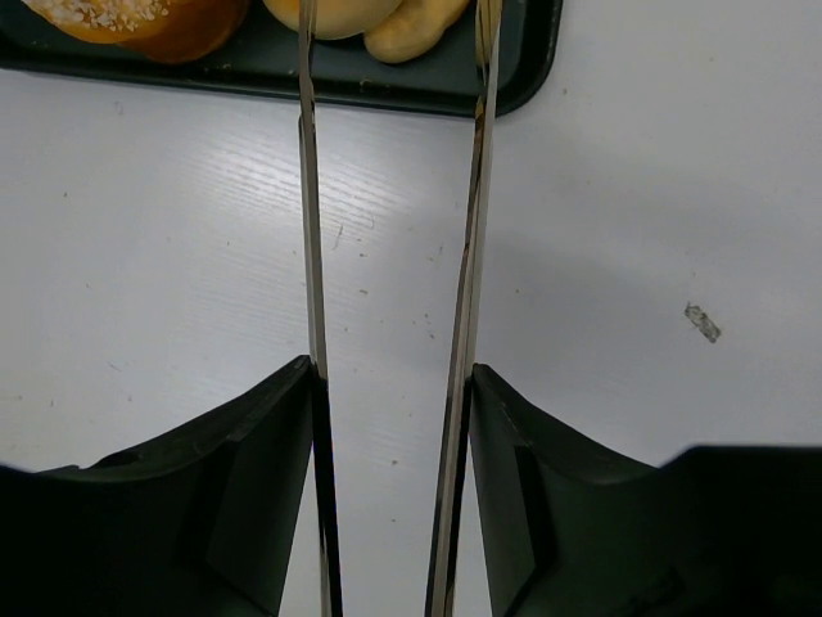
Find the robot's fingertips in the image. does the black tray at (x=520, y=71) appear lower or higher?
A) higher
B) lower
A) higher
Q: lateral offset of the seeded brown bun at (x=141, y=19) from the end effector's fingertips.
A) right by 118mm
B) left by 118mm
B) left by 118mm
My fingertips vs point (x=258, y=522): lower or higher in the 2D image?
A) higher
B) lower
A) higher
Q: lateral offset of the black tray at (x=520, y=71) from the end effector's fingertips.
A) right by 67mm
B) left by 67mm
A) right by 67mm
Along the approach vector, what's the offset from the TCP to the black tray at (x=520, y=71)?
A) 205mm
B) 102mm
A) 205mm
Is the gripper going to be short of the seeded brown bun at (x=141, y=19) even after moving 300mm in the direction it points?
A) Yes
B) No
B) No
